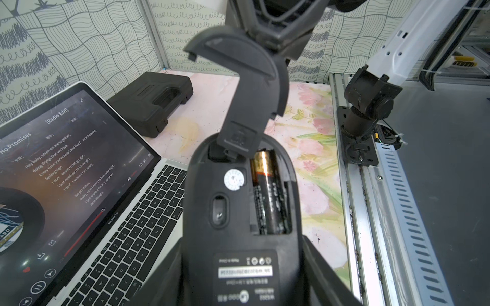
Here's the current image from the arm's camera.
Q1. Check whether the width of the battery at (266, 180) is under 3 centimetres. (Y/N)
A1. Y

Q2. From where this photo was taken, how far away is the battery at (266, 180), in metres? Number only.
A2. 0.086

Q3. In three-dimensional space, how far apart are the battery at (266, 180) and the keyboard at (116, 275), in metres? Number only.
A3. 0.337

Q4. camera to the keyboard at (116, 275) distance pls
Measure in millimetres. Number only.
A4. 277

